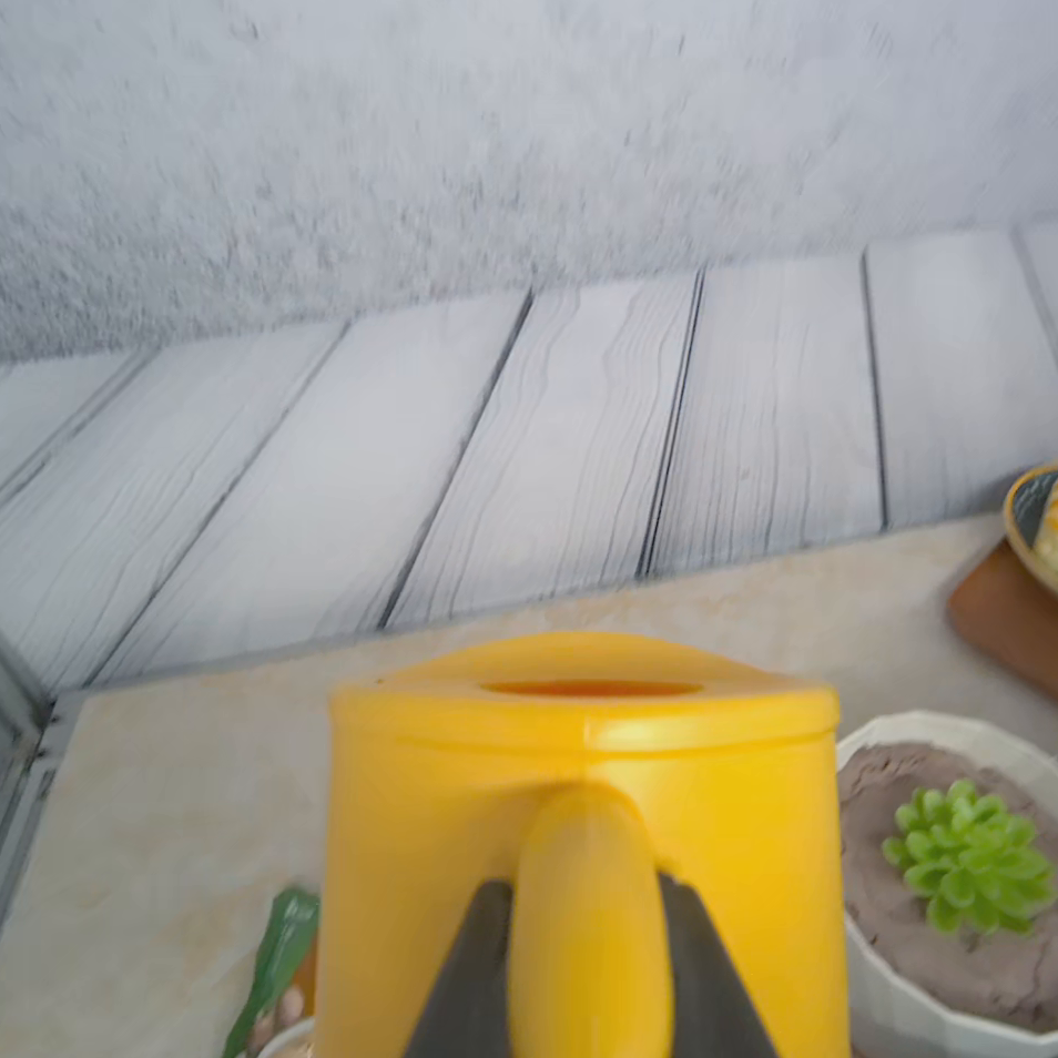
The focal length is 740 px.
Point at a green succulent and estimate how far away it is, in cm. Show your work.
Location: (963, 852)
Edges: (922, 895), (1031, 821)
Apparent span = sqrt((1031 - 922)^2 + (895 - 821)^2) = 132 px
Physical span ≈ 6.2 cm
Depth = focal length * physical span / apparent span = 740 * 6.2 / 132 = 34.8 cm
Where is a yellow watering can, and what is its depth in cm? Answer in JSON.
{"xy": [578, 940], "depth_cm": 6.0}
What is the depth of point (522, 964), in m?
0.062
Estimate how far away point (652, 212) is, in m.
0.499
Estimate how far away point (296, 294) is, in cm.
47.1
